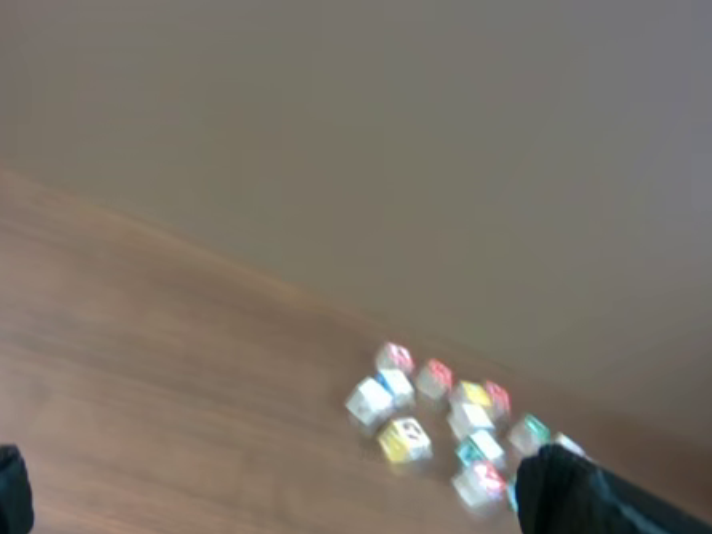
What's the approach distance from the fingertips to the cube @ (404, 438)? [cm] 30.3 centimetres ahead.
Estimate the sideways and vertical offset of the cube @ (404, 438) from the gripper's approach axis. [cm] It's 11.3 centimetres to the right and 26.7 centimetres down in the gripper's frame.
